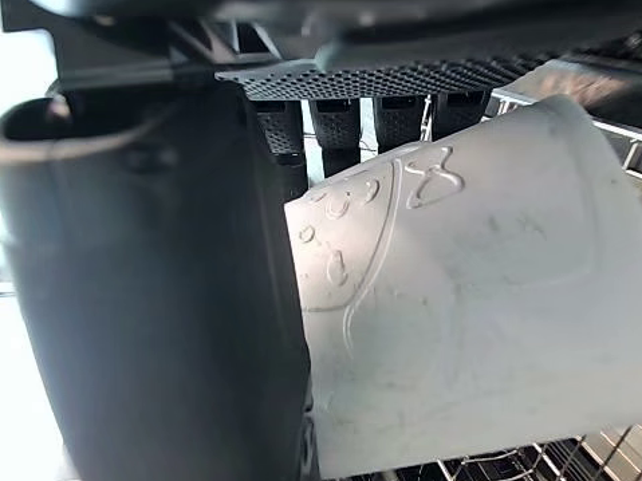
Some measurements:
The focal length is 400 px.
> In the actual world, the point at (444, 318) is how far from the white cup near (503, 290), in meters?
0.012
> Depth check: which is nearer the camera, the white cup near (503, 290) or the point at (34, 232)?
point at (34, 232)
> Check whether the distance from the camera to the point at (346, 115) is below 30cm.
Yes.
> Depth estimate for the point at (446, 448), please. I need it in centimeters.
7.3
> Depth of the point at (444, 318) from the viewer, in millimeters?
74
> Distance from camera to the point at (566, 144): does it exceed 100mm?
No.
